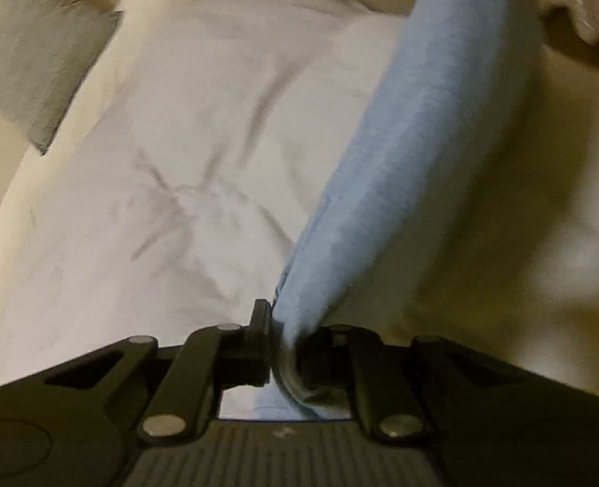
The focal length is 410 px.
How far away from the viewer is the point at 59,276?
694mm

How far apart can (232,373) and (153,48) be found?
0.884 meters

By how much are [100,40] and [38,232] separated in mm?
514

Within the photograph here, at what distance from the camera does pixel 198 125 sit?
0.579 meters

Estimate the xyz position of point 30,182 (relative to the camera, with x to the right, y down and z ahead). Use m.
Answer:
(-0.752, -0.164, 0.957)

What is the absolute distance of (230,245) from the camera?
44.5cm

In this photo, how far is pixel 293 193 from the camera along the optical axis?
415 millimetres

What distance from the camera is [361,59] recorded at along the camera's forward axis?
402mm

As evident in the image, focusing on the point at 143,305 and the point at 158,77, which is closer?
the point at 143,305

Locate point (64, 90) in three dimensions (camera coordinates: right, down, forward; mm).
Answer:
(-593, -381, 855)

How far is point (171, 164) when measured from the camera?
0.588m

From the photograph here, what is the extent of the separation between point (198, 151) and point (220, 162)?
0.057 meters

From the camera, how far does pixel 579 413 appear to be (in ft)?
0.190

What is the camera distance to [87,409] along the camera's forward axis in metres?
0.064

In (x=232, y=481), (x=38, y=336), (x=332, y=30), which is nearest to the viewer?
(x=232, y=481)

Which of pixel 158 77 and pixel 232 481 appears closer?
pixel 232 481

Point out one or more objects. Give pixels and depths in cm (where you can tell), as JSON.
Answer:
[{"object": "rumpled white duvet", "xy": [183, 169]}, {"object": "grey cushion", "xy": [31, 50], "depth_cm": 77.4}]

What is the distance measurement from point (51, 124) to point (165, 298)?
725mm
